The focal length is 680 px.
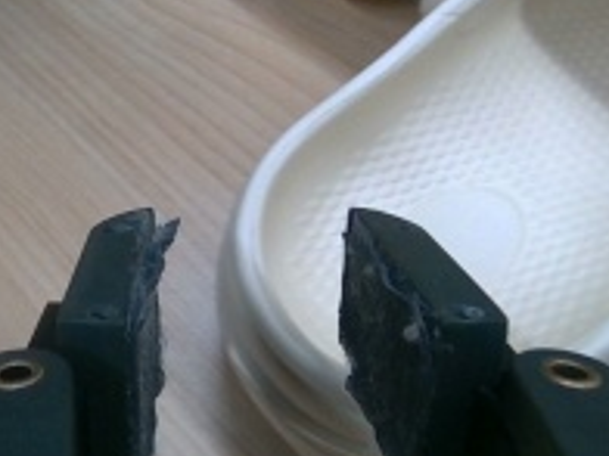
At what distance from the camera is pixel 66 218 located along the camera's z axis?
18.9 cm

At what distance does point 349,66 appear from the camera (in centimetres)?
22.8

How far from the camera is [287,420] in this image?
0.155 m

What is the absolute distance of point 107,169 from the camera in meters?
0.199

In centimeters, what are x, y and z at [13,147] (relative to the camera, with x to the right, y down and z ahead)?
(-9.1, -2.6, 20.1)

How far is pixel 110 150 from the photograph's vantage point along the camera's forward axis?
20.3 cm

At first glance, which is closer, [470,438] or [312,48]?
[470,438]

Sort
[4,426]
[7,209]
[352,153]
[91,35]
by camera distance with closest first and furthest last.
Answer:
[4,426], [352,153], [7,209], [91,35]

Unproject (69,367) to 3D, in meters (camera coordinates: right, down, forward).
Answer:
(-0.025, 0.015, 0.070)

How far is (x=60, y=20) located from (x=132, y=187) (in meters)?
0.081

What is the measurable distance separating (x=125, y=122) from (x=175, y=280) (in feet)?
0.196

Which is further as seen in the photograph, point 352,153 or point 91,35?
point 91,35

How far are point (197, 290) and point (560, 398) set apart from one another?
0.404 ft

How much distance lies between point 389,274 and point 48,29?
19.2 cm

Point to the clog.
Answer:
[535, 150]

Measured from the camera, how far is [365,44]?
0.234 m

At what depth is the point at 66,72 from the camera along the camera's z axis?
0.720ft

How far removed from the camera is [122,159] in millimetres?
202
